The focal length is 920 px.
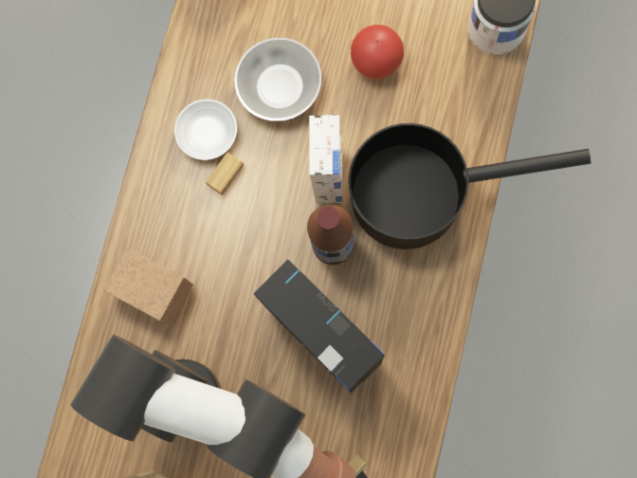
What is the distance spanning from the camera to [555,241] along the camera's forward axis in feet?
6.74

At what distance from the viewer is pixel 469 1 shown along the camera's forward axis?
1.46 metres

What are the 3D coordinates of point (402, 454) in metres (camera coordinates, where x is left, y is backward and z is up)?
(-0.121, -1.336, -0.311)

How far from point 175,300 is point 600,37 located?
4.238 feet

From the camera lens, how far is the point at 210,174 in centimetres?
140.7

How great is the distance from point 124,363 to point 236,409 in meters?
0.14

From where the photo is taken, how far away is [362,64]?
1.39 m

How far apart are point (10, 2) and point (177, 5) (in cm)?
92.7

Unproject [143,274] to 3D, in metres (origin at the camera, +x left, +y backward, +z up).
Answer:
(0.252, -1.324, -0.051)

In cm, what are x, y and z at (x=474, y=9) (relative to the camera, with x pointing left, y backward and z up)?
(-22.9, -136.4, 33.6)

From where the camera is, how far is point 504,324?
79.75 inches

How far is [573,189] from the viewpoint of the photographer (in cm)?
207.4

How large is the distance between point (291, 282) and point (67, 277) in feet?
3.49

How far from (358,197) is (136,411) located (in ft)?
1.74

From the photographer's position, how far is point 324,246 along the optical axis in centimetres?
125.5

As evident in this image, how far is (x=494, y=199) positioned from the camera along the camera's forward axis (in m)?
1.40

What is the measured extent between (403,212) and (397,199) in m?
0.02

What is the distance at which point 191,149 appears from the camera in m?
1.43
